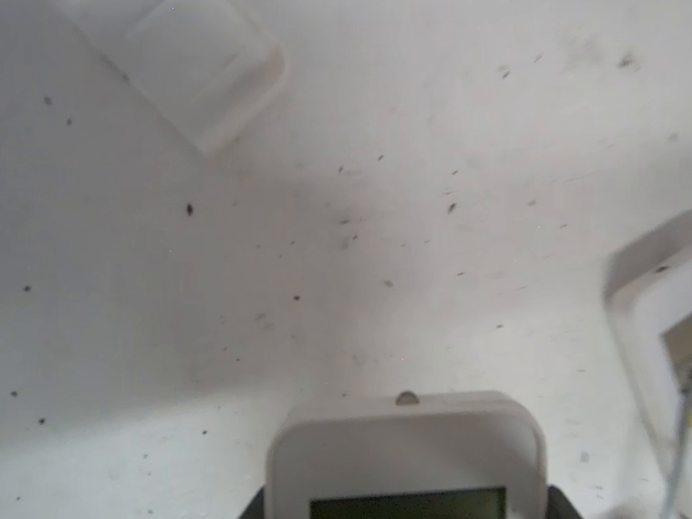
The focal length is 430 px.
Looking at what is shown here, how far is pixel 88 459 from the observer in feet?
0.44

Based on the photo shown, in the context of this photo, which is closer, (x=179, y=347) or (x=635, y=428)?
(x=179, y=347)

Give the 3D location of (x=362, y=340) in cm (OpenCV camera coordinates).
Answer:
(0.7, 2.5, 14.5)

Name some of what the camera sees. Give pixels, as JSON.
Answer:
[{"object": "remote", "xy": [404, 437]}]

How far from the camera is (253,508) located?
3.33 inches

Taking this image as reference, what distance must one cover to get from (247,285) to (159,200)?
0.110 feet

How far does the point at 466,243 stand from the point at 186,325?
0.09m

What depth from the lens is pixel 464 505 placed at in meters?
0.08

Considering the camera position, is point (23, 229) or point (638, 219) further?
point (638, 219)

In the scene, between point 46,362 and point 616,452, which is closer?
point 46,362

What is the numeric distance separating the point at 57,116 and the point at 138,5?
3.6 centimetres

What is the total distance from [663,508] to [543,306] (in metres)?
0.10

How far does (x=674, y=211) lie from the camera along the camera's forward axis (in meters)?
0.17

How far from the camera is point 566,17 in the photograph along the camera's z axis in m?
0.16

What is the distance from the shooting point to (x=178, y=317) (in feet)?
0.45

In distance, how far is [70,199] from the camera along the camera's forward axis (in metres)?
0.13

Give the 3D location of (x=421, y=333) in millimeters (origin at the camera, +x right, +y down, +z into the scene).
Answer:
(27, 24, 148)

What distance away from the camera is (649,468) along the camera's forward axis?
0.541 feet
